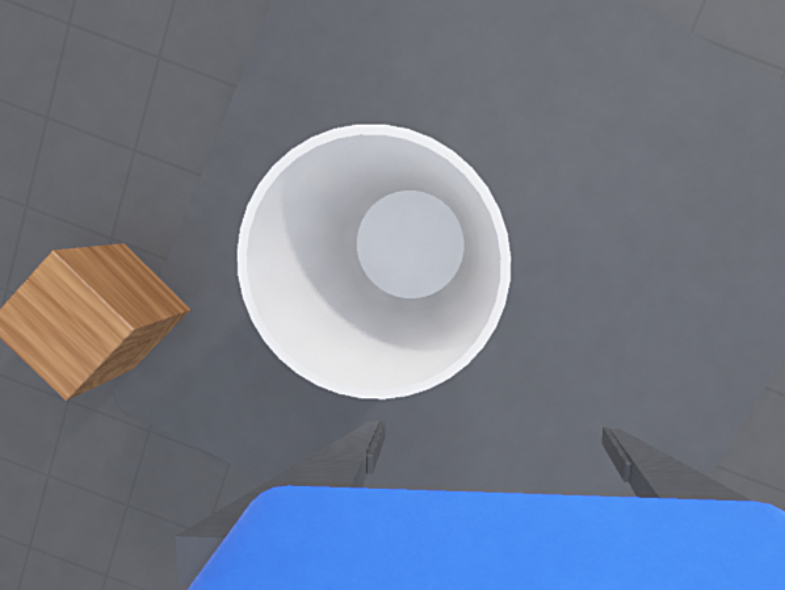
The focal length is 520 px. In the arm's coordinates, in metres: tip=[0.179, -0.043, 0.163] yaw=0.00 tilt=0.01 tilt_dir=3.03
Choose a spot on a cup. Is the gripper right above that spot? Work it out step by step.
Cup: at (373, 260)
Spot straight below the gripper: (483, 338)
Error right in the image ≈ -0.060 m
Error up in the image ≈ 0.042 m
Image right, in the arm's axes = (cos(yaw), sin(yaw)) = (cos(0.00), sin(0.00)) = (1.000, 0.000)
Image up, in the arm's axes = (-sin(yaw), cos(yaw)) = (0.000, 1.000)
Move = error right × image right + error up × image up = -0.060 × (1.000, 0.000) + 0.042 × (0.000, 1.000) = (-0.060, 0.042) m
New position = tip + move = (0.179, -0.043) + (-0.060, 0.042) = (0.119, -0.001) m
Length of the move = √((-0.060)² + 0.042²) = 0.073 m
Lined up (within 0.02 m)? 0.073 ≥ 0.02, so no
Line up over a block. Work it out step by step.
Block: at (87, 317)
Spot straight below the gripper: (483, 338)
Error right in the image ≈ -0.186 m
Error up in the image ≈ 0.018 m
Image right, in the arm's axes = (cos(yaw), sin(yaw)) = (cos(0.00), sin(0.00)) = (1.000, 0.000)
Image up, in the arm's axes = (-sin(yaw), cos(yaw)) = (0.000, 1.000)
Move = error right × image right + error up × image up = -0.186 × (1.000, 0.000) + 0.018 × (0.000, 1.000) = (-0.186, 0.018) m
New position = tip + move = (0.179, -0.043) + (-0.186, 0.018) = (-0.007, -0.025) m
Length of the move = √((-0.186)² + 0.018²) = 0.187 m
Already lined up (within 0.02 m)? 0.187 ≥ 0.02, so no
